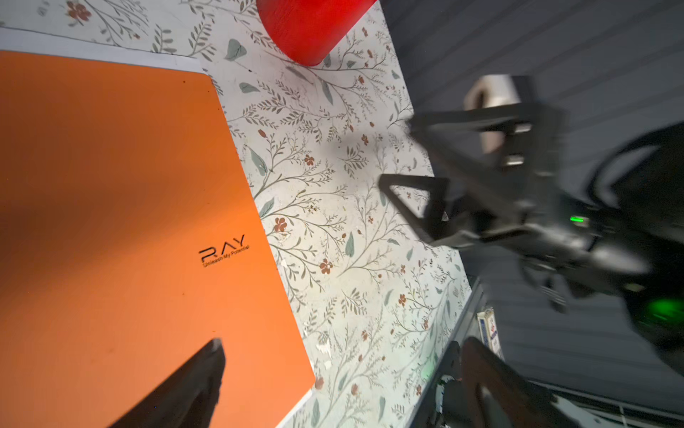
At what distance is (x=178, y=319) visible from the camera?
0.597 feet

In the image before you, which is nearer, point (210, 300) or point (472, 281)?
point (210, 300)

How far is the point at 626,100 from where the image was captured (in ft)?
1.247

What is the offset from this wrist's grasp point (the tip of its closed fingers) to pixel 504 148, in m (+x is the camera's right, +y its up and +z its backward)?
(0.100, 0.088, -0.053)

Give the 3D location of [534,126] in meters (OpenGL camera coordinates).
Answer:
(0.111, 0.047, -0.138)

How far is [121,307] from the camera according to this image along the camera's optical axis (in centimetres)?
16.2

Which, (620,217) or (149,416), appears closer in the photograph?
(149,416)

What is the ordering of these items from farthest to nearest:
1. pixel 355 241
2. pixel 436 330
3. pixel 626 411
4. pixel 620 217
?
pixel 626 411, pixel 436 330, pixel 355 241, pixel 620 217

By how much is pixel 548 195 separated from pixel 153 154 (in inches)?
11.04

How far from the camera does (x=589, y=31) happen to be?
1.256 feet

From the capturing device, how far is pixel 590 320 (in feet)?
1.637

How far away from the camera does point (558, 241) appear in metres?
0.171

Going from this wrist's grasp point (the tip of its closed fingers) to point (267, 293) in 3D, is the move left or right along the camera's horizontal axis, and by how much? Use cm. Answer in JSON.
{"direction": "left", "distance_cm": 7.2}

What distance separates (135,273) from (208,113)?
5.50 inches

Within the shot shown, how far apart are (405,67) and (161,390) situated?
67.2 cm

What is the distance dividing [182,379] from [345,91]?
0.385 meters

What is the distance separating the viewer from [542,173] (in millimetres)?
131

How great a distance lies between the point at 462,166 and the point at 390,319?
0.277 meters

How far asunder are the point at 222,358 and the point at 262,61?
0.294m

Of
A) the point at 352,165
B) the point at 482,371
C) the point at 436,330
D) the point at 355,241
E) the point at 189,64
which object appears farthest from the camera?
the point at 436,330

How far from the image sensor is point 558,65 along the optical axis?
0.415 metres

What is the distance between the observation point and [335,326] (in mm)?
289

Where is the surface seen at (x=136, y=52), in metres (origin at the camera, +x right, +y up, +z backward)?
(-0.172, 0.126, -0.199)

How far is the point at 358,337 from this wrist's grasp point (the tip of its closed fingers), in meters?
0.238

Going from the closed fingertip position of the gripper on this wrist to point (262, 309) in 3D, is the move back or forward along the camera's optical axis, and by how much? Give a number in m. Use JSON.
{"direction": "forward", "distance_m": 0.132}

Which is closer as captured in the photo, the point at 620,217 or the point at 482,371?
the point at 482,371

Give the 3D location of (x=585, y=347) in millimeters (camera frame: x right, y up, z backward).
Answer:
(527, -269, -520)
